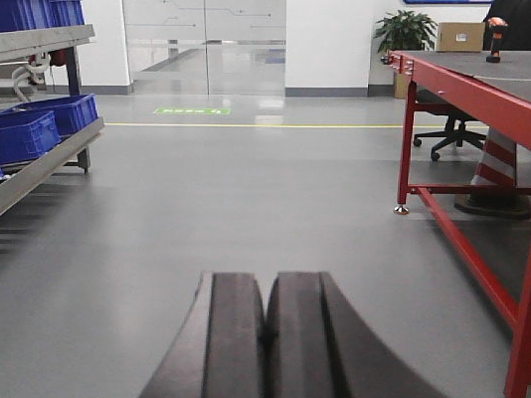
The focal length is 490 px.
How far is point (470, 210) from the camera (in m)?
2.502
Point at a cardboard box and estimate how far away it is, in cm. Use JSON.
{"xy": [456, 36], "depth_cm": 263.7}
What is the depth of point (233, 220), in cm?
244.5
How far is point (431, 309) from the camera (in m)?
1.726
